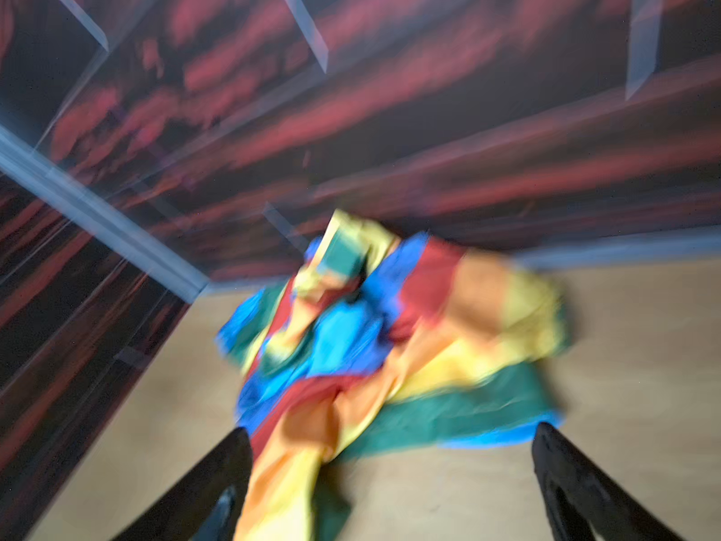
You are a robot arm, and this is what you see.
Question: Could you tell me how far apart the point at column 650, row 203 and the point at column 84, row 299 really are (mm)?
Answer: Approx. 927 mm.

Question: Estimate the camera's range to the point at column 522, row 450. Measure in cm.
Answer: Approx. 25.5 cm.

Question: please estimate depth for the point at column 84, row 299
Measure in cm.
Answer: Approx. 65.4 cm.

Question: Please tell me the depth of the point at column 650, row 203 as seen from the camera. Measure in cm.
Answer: Approx. 27.2 cm.

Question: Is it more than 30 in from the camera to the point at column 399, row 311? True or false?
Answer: False.

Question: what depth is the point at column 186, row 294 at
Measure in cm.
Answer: Approx. 78.9 cm.

